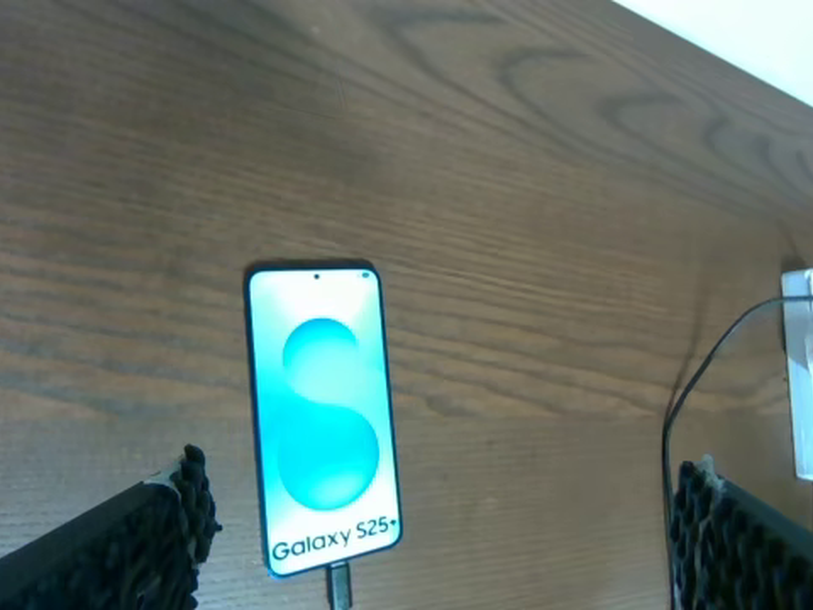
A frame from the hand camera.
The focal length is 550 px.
width (the phone): 74mm
length estimate for the phone: 160mm
the phone depth from viewpoint: 298mm
